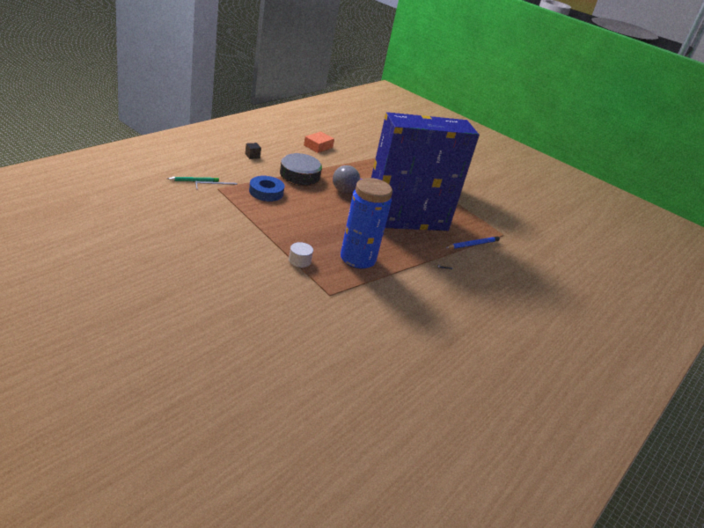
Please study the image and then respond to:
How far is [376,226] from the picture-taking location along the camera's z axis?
3.435 ft

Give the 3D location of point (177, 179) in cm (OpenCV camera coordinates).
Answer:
(-33.5, -16.1, 122.6)

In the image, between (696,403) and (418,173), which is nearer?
(418,173)

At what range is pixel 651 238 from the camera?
1408mm

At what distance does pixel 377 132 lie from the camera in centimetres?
160.6

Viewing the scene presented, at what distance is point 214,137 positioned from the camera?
4.636ft

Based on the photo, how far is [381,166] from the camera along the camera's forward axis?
3.826 feet

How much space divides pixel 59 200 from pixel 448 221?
70.9cm

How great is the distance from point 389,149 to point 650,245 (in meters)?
0.65

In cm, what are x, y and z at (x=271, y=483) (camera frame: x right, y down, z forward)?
(-9.1, 24.9, 72.5)

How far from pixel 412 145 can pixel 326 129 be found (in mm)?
478

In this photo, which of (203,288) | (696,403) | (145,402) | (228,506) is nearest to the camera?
(228,506)

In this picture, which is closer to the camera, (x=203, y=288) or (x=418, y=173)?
(x=203, y=288)

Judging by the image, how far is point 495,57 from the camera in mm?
1695

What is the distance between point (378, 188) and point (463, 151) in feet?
0.72

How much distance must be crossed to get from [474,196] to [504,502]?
31.00 inches

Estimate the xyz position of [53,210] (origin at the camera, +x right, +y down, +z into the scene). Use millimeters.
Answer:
(-504, -90, 1077)

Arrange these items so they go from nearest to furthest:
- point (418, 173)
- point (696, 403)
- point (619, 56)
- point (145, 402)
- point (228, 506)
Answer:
point (228, 506), point (145, 402), point (418, 173), point (619, 56), point (696, 403)

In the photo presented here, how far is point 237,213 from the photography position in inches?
46.33

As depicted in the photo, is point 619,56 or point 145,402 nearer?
point 145,402

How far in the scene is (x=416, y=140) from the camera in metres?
1.12

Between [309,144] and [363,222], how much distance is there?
1.554ft

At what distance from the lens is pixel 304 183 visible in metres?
1.29
